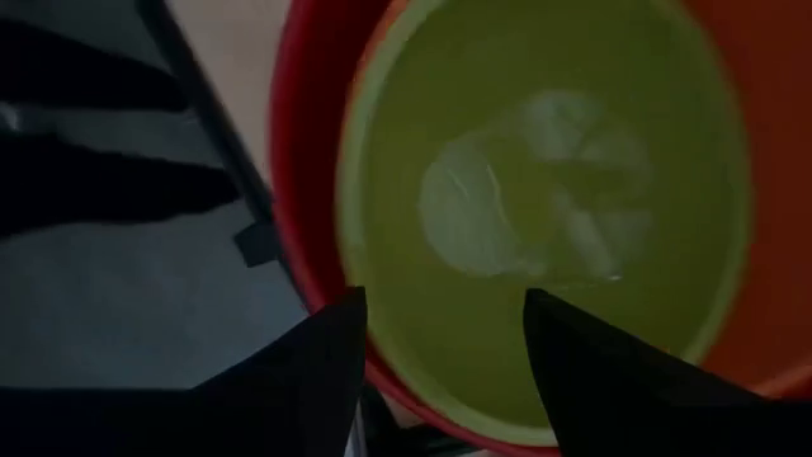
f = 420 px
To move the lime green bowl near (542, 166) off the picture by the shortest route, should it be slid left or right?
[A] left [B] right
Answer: [B]
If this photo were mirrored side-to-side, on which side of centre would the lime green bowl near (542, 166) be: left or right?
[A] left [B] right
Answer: [A]
